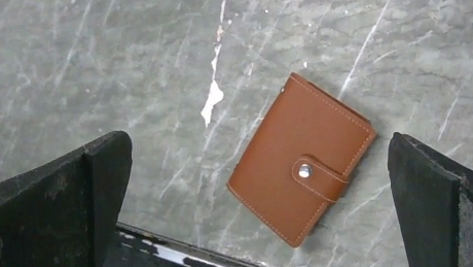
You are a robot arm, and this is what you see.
In reality, the brown leather card holder is 81 mm wide.
The brown leather card holder lies at roughly 329 mm from the camera.
